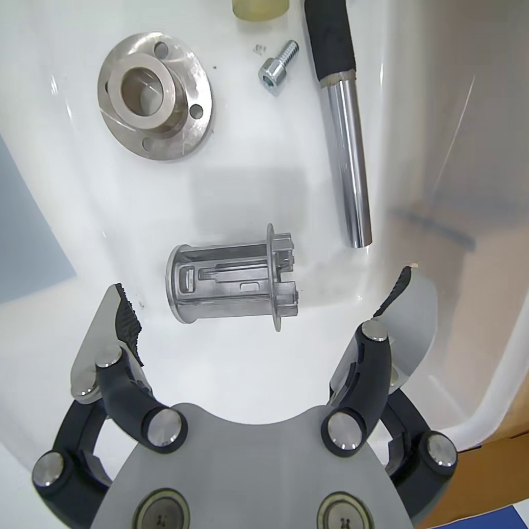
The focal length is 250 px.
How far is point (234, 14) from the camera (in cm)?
12.1
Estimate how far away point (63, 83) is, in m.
0.127
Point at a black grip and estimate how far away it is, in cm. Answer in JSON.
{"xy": [346, 153], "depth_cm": 14.5}
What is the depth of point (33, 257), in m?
0.161
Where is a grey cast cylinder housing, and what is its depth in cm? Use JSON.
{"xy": [231, 288], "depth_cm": 12.0}
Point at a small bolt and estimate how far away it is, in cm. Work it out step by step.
Position in the image: (276, 68)
Opposite edges: (263, 84), (296, 43)
Size in the image = √((296 − 263)² + (84 − 43)²) = 53 px
Physical size ≈ 2.7 cm
Depth = focal length × physical size / size in the image = 250 × 2.7 / 53 = 12.7 cm
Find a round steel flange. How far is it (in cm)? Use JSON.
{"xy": [153, 108], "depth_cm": 13.4}
